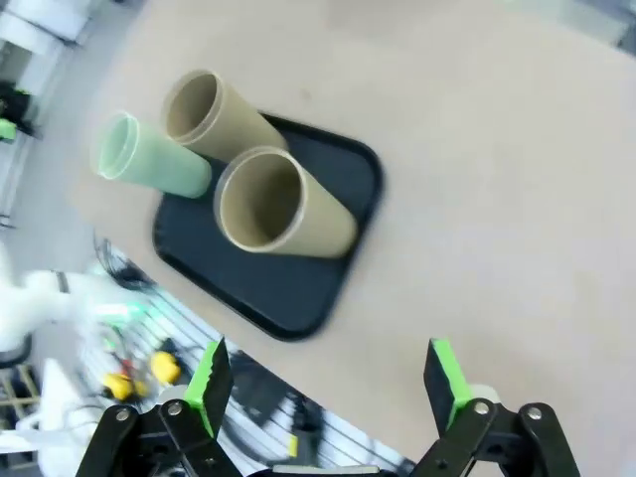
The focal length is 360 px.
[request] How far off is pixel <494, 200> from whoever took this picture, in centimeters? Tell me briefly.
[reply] Looks like 36.8 centimetres.
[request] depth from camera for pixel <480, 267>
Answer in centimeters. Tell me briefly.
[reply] Roughly 36.7 centimetres.
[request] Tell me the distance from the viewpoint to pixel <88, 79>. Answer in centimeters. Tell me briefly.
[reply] Approximately 235.3 centimetres.
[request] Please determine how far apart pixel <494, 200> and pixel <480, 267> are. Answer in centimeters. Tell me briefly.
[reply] Straight line: 7.7 centimetres.
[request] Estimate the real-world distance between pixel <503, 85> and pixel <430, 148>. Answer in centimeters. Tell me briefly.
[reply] Around 12.9 centimetres.
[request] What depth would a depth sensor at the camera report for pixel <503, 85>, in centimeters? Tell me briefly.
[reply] Somewhere near 37.3 centimetres.
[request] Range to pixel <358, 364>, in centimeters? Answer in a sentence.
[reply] I'd estimate 40.8 centimetres.
